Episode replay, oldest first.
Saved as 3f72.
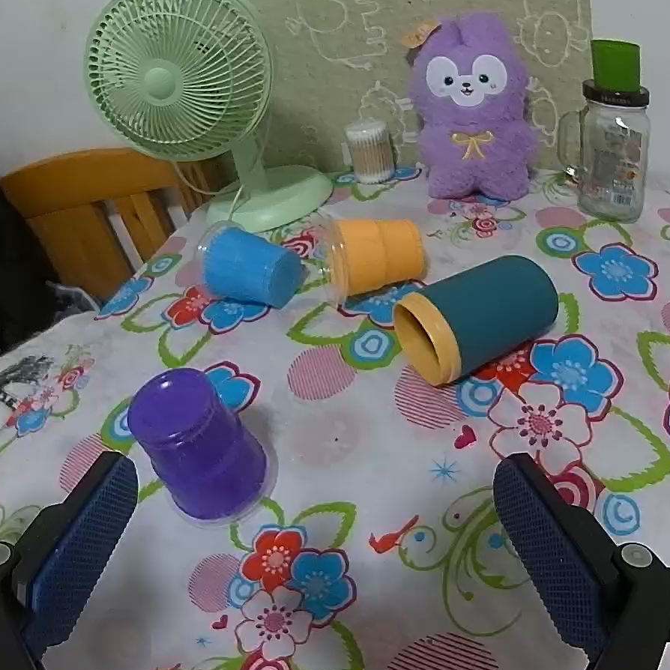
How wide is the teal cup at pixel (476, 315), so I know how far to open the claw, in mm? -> The breadth of the teal cup at pixel (476, 315) is about 63 millimeters.
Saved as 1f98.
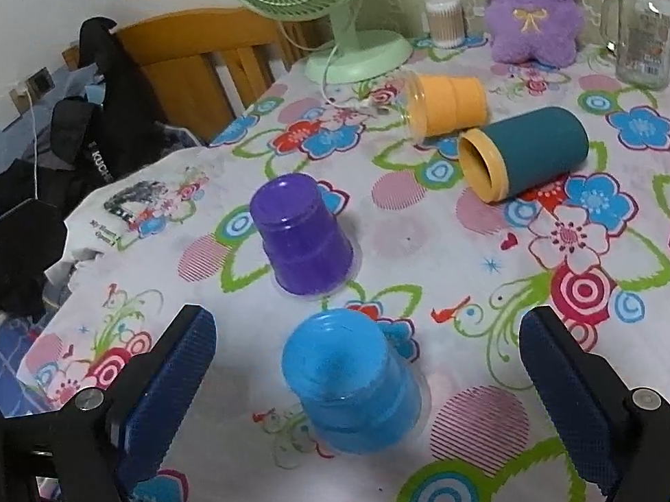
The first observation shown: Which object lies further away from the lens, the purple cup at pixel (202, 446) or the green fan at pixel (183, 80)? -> Of the purple cup at pixel (202, 446) and the green fan at pixel (183, 80), the one farther from the camera is the green fan.
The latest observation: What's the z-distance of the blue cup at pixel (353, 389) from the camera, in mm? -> Seen from the camera, the blue cup at pixel (353, 389) lies at a depth of 176 millimeters.
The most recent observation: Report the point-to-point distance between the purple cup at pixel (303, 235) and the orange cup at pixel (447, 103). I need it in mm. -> The straight-line distance between the purple cup at pixel (303, 235) and the orange cup at pixel (447, 103) is 208 millimeters.
